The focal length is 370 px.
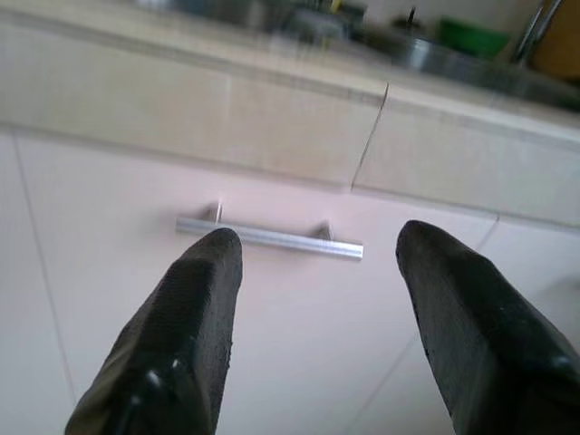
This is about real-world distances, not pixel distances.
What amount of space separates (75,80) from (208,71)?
0.081 meters

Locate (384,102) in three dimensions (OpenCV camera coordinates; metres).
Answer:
(0.063, -0.073, 0.244)

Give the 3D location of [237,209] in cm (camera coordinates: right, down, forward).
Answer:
(-4.2, -0.3, 29.7)

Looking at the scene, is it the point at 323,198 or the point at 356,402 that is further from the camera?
the point at 356,402

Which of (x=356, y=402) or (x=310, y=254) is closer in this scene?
(x=310, y=254)

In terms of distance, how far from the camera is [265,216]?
303mm

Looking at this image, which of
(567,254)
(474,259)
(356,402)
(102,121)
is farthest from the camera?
(356,402)

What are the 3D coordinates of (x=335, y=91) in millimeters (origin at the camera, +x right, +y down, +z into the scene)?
(30, -79, 237)

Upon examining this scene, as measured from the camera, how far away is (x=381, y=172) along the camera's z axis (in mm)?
281

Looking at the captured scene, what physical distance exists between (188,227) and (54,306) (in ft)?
0.648

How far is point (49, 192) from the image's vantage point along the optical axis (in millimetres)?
284

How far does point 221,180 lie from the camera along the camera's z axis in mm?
281

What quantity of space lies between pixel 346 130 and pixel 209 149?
0.097 m

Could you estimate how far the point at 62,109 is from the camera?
0.771ft

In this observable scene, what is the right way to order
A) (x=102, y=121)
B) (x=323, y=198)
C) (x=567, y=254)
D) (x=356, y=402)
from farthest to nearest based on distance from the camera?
(x=356, y=402) → (x=567, y=254) → (x=323, y=198) → (x=102, y=121)

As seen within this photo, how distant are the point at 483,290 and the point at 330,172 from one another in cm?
21.6

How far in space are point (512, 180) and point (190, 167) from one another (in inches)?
9.92

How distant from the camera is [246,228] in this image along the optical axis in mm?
293

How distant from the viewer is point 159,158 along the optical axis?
10.50 inches

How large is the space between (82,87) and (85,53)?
0.86 inches

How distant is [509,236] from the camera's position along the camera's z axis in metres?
0.334

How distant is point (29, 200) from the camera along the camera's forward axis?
0.946 ft

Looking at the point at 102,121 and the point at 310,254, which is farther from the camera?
the point at 310,254
